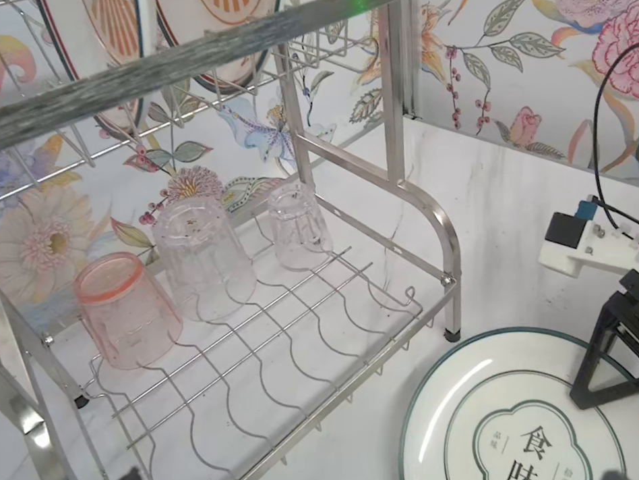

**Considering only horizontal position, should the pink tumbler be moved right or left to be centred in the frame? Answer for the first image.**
Right.

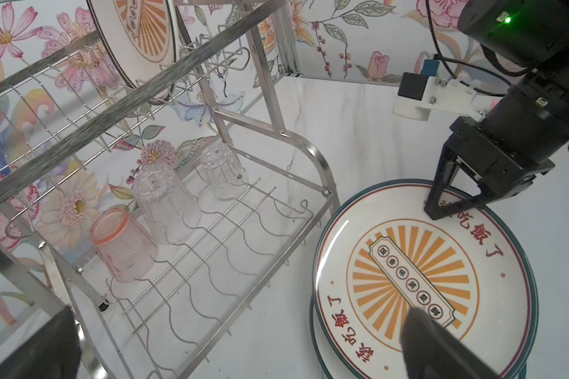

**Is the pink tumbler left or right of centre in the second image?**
Left.

